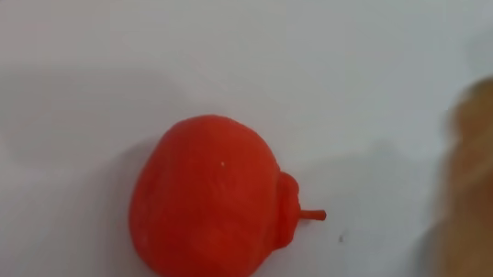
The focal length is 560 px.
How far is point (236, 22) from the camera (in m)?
0.341
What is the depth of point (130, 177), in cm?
29.8
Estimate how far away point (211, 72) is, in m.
0.327
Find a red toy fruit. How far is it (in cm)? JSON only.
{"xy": [214, 206], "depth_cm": 24.2}
